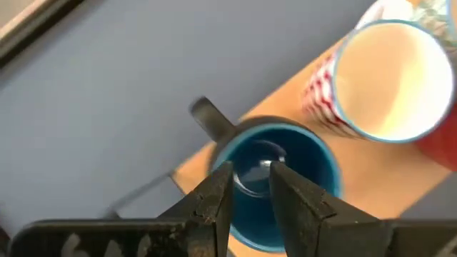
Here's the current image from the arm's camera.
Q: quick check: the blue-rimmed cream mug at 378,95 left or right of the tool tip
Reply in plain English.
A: From what I can see, right.
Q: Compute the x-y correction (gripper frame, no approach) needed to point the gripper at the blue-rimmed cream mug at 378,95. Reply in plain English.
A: Shift 0.102 m to the right and 0.021 m up.
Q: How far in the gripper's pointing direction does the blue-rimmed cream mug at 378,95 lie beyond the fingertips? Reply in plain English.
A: 0.076 m ahead.
